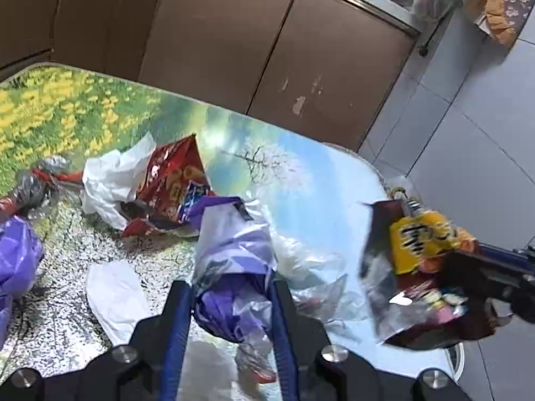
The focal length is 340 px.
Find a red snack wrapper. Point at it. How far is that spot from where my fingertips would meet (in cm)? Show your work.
Where the fingertips would meet: pixel (230, 288), depth: about 13.1 cm
Red snack wrapper: pixel (175, 181), depth: about 25.8 cm
Forward = object depth - fingertip depth = 25.8 - 13.1 = 12.7 cm
Right of the fingertips: about -4.2 cm
Down from the fingertips: about -4.9 cm
Total distance = sqrt(forward^2 + right^2 + down^2) = sqrt(12.7^2 + (-4.2)^2 + (-4.9)^2) = 14.2 cm
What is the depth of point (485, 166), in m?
0.68
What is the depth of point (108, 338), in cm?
18.9
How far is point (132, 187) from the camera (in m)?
0.25
